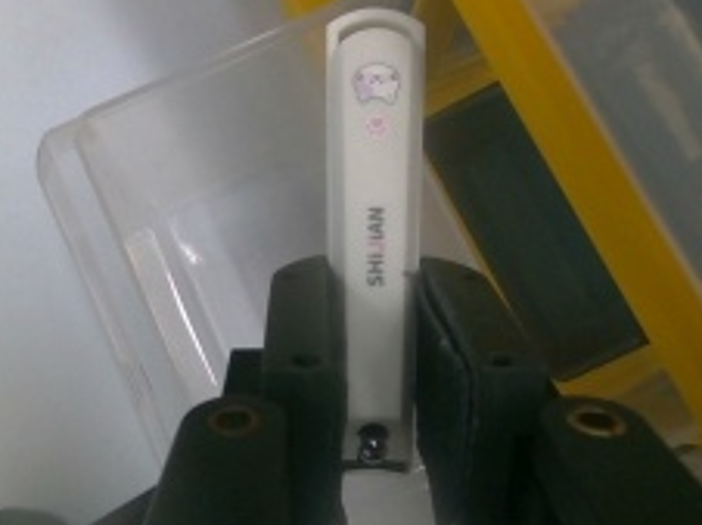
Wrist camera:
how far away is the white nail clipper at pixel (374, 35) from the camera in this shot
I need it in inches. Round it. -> 3
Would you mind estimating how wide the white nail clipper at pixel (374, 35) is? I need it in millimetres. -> 11
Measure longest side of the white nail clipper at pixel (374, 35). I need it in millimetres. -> 59
